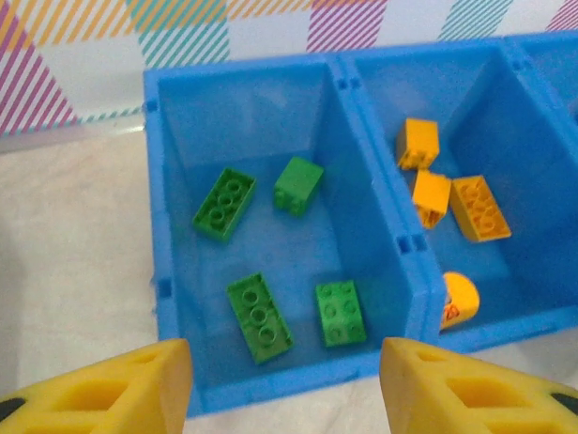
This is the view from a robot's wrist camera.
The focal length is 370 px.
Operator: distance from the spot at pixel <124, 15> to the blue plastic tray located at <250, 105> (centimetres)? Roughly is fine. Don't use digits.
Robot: fourteen centimetres
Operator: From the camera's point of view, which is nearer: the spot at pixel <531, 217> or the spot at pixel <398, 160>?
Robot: the spot at pixel <531, 217>
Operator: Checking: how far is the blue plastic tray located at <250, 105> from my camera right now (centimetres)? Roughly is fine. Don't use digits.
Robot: thirty-one centimetres
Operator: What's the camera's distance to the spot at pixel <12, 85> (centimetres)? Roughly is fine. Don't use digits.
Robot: thirty-five centimetres
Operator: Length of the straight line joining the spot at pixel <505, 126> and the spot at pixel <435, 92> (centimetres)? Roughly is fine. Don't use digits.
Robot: seven centimetres
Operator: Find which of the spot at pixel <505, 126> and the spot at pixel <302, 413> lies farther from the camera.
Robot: the spot at pixel <505, 126>
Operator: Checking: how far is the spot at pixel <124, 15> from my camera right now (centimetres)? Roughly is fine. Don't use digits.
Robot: thirty-two centimetres
